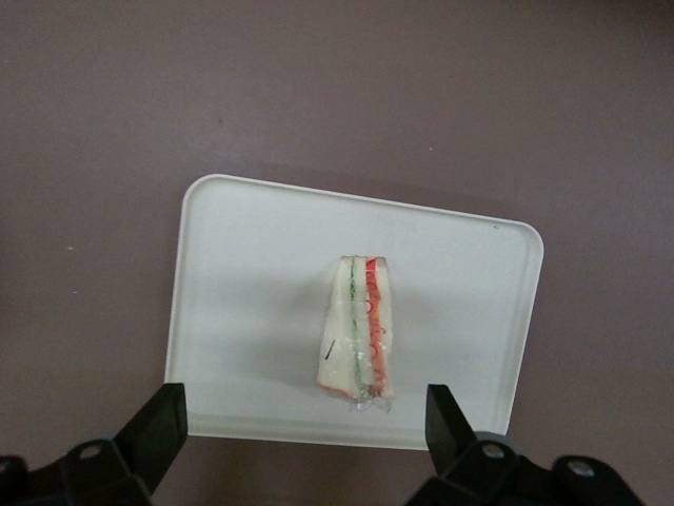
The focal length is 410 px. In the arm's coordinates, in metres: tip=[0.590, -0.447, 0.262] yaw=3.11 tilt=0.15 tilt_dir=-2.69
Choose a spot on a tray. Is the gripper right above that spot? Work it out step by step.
Tray: pixel (241, 305)
Going straight down, the gripper lands at: (294, 285)
Gap right in the image ≈ -0.053 m
Gap up in the image ≈ -0.019 m
Image right, in the arm's axes = (cos(yaw), sin(yaw)) = (cos(3.11), sin(3.11)) = (-1.000, 0.032)
Image up, in the arm's axes = (-sin(yaw), cos(yaw)) = (-0.032, -1.000)
Move = gap right × image right + gap up × image up = -0.053 × (-1.000, 0.032) + (-0.019) × (-0.032, -1.000) = (0.054, 0.017) m
Target = tip + move = (0.590, -0.447) + (0.054, 0.017) = (0.644, -0.430) m
Length of the move = √(0.054² + 0.017²) = 0.057 m
Lined up (within 0.02 m)? 0.057 ≥ 0.02, so no
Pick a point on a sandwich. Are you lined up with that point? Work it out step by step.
Sandwich: pixel (357, 329)
Going straight down, the gripper lands at: (294, 285)
Gap right in the image ≈ 0.056 m
Gap up in the image ≈ -0.035 m
Image right, in the arm's axes = (cos(yaw), sin(yaw)) = (cos(3.11), sin(3.11)) = (-1.000, 0.032)
Image up, in the arm's axes = (-sin(yaw), cos(yaw)) = (-0.032, -1.000)
Move = gap right × image right + gap up × image up = 0.056 × (-1.000, 0.032) + (-0.035) × (-0.032, -1.000) = (-0.055, 0.037) m
Target = tip + move = (0.590, -0.447) + (-0.055, 0.037) = (0.535, -0.410) m
Length of the move = √((-0.055)² + 0.037²) = 0.066 m
Lined up (within 0.02 m)? 0.066 ≥ 0.02, so no
